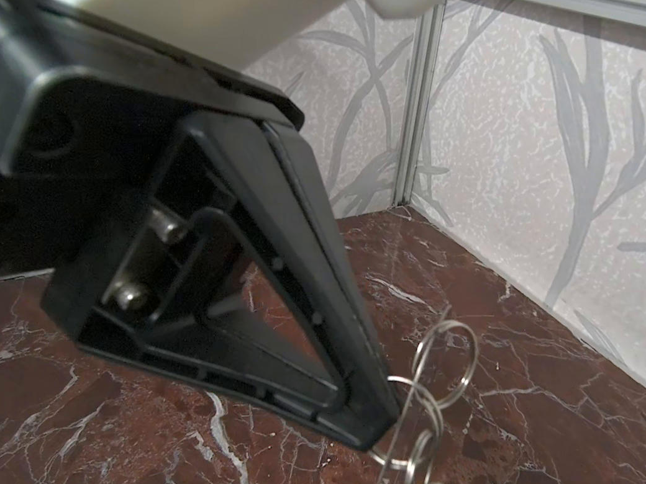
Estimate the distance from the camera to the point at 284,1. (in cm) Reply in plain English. Measured from the camera, the point at 284,1 is 10.9 centimetres away.
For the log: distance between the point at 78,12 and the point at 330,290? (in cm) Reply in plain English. Between the point at 78,12 and the point at 330,290, the distance is 7.1 centimetres.
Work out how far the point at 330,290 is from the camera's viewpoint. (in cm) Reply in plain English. The camera sees the point at 330,290 at a depth of 10.2 centimetres.
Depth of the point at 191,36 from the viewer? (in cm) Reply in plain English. Relative to the camera, the point at 191,36 sits at a depth of 11.2 centimetres.
